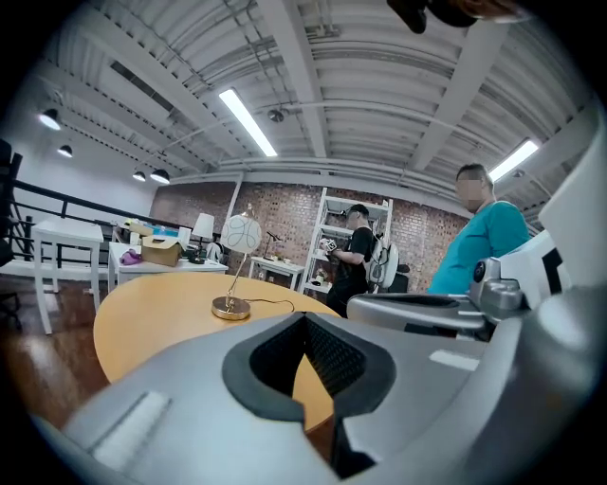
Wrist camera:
measured distance the lamp near column 239, row 235 to the surface at column 189, row 261: 0.86m
measured distance the surface at column 255, row 130 to the surface at column 247, row 178: 1.85m
measured distance the surface at column 260, row 186 to the surface at column 263, row 314: 3.09m
measured distance the surface at column 303, row 161 to the surface at column 358, row 141: 1.02m
the lamp near column 239, row 235 depth (from camera): 0.40m
distant one of the surface at column 189, row 261, the surface at column 247, row 178: the surface at column 247, row 178
